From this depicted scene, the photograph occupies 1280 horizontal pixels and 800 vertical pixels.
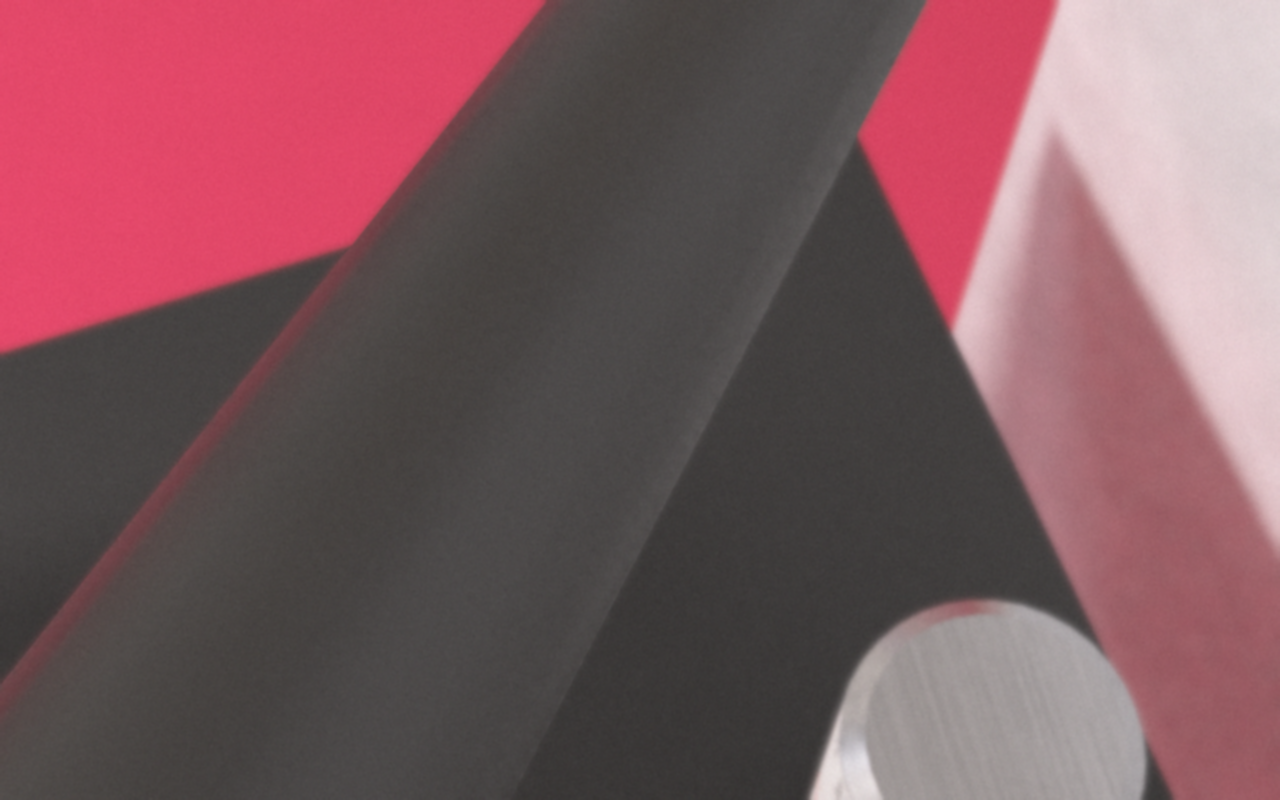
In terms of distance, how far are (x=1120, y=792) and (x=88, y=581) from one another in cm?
20.6

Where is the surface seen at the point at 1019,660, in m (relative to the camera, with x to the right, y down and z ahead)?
(0.066, 0.046, 0.337)

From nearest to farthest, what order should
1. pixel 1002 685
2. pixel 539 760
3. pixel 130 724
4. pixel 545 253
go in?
1. pixel 130 724
2. pixel 545 253
3. pixel 1002 685
4. pixel 539 760

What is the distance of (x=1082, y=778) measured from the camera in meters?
0.328

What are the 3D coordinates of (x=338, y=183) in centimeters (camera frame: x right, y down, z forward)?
(-19.6, -14.1, 125.2)

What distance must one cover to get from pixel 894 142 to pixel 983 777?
3.183 feet

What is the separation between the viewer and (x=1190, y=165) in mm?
518

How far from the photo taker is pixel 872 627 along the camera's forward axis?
47.9 centimetres

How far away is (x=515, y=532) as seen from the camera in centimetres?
17.9

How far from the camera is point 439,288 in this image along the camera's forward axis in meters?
0.193

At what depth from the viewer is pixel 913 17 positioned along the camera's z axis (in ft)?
0.900

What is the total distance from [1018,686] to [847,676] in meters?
0.141

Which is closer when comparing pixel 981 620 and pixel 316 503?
pixel 316 503

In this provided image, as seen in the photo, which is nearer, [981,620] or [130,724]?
[130,724]

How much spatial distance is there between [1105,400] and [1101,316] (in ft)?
0.109

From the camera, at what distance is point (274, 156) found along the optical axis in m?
1.260

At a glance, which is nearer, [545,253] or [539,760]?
[545,253]

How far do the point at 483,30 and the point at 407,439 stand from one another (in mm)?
1154

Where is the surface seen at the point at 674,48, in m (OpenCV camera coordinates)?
(0.004, -0.041, 0.227)

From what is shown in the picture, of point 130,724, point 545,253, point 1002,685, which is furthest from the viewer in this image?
point 1002,685

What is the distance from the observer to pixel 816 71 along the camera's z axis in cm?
24.1

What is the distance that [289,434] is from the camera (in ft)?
0.588

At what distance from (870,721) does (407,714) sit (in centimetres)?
18.1
